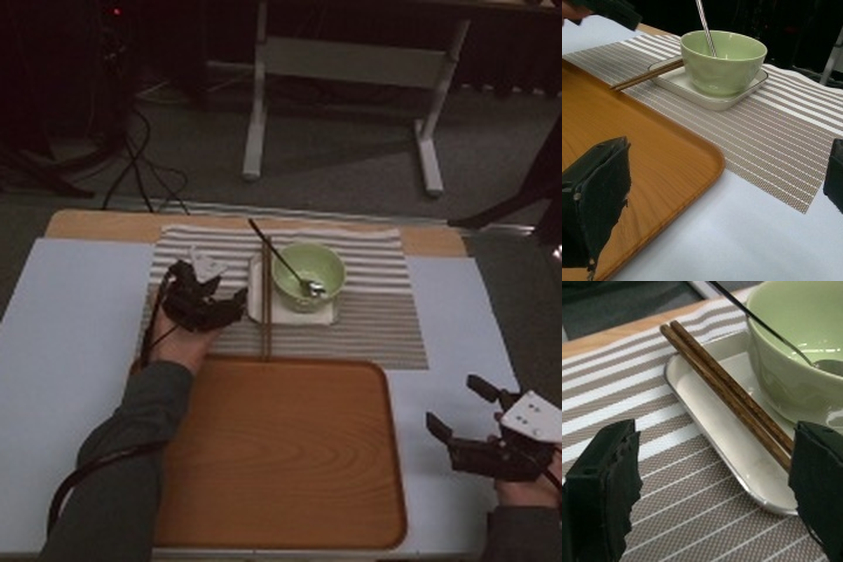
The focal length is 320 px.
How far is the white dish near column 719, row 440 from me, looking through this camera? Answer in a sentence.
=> The white dish near column 719, row 440 is at a depth of 20.1 centimeters.
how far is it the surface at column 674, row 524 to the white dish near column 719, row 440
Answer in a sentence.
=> The distance of the surface at column 674, row 524 from the white dish near column 719, row 440 is about 6.2 centimeters.
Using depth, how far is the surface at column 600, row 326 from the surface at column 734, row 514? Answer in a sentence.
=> The surface at column 600, row 326 and the surface at column 734, row 514 are 137.8 centimeters apart.
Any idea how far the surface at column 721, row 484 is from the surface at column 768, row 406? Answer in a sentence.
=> Measured in 3D, the distance from the surface at column 721, row 484 to the surface at column 768, row 406 is 6.9 centimeters.
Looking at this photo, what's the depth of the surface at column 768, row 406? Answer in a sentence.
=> From the viewpoint of this photo, the surface at column 768, row 406 is 22.3 centimeters away.
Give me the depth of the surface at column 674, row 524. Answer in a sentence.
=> From where the picture was taken, the surface at column 674, row 524 is about 16.5 centimeters away.
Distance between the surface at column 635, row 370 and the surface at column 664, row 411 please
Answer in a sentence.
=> The distance separating the surface at column 635, row 370 and the surface at column 664, row 411 is roughly 5.4 centimeters.
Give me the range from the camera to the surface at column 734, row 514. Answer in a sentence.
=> The scene depth at the surface at column 734, row 514 is 17.1 centimeters.
